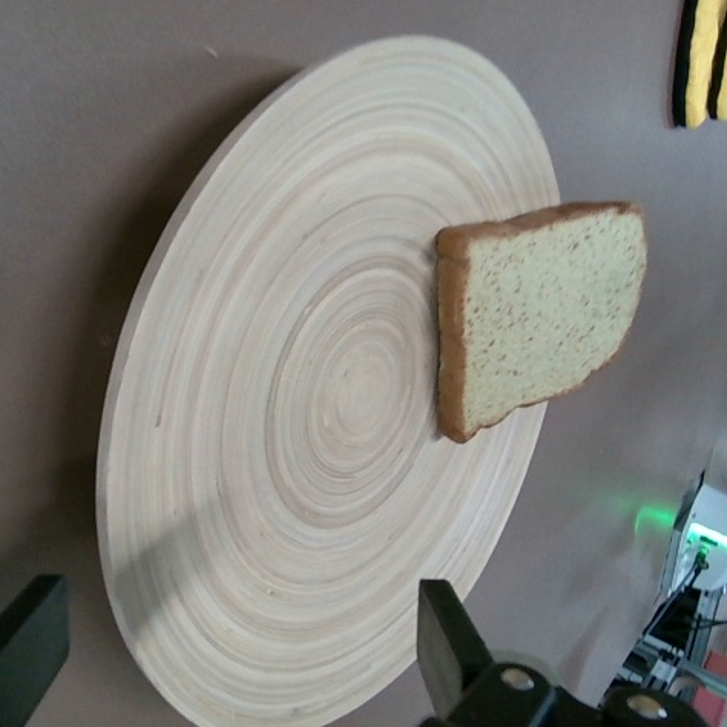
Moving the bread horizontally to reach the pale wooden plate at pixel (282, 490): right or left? Left.
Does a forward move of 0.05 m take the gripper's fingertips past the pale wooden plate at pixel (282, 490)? No.
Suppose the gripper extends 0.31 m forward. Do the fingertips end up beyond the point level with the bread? Yes.
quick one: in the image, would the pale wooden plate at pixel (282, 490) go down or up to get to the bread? Up.
